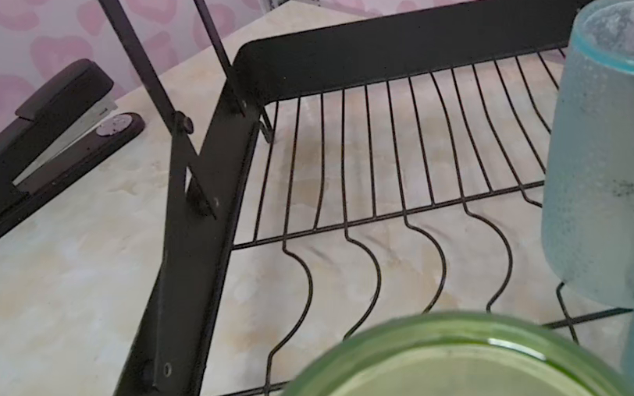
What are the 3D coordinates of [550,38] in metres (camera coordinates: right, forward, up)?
(0.186, 0.385, 0.120)

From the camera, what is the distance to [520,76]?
1.268ft

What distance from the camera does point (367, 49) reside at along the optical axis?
405 mm

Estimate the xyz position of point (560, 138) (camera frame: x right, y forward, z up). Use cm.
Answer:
(10.3, 20.5, 2.4)

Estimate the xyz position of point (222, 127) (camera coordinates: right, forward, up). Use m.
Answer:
(-0.054, 0.350, 0.042)

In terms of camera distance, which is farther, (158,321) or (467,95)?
(467,95)

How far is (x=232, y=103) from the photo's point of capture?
37.5 cm

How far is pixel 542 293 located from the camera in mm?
241

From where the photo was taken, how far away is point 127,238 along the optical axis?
40.3cm

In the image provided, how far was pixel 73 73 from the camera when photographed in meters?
0.462

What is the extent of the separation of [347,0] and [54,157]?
0.341 meters

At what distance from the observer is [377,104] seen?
40.6 centimetres

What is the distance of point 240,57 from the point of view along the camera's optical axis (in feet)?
1.317

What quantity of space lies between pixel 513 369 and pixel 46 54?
23.94 inches

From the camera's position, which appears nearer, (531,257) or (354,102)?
(531,257)

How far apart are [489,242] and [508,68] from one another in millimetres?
184

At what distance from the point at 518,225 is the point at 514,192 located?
0.088 feet

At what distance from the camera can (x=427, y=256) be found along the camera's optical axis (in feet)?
0.924

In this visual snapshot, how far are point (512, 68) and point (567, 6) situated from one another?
0.061m

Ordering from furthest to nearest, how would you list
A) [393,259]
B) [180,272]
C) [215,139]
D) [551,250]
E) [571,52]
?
[215,139], [393,259], [180,272], [551,250], [571,52]

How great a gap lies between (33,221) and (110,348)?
15.6 centimetres

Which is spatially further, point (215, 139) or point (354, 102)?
point (354, 102)

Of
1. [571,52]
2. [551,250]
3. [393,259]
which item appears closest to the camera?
[571,52]
